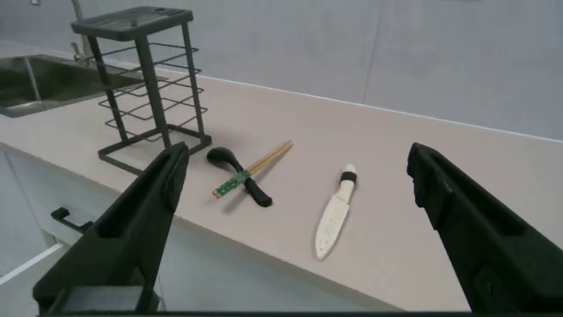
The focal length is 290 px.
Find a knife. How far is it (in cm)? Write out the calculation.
Position in the image: (329, 228)
Edges: (326, 208), (346, 216)
Size in pixels = √((346 - 326)² + (216 - 208)²) = 22 px
Physical size ≈ 2.7 cm
Distance from the camera = focal length × physical size / size in pixels = 290 × 2.7 / 22 = 35.6 cm
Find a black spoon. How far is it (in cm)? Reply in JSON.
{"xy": [220, 154], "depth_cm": 45.1}
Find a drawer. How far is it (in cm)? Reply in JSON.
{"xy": [55, 190], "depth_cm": 51.0}
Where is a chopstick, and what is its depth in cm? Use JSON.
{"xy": [237, 180], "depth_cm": 37.8}
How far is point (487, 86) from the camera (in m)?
0.68
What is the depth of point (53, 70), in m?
1.07
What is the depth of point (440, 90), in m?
0.72
